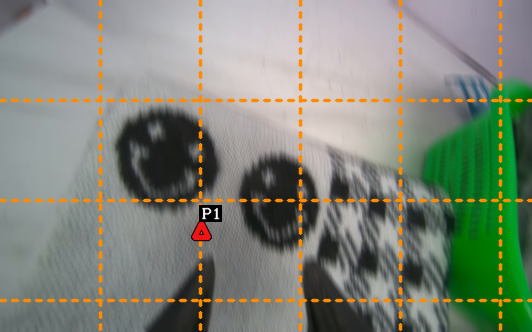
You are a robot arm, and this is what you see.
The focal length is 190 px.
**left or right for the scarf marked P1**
Hmm, left.

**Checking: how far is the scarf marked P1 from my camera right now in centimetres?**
The scarf marked P1 sits about 12.0 cm away.

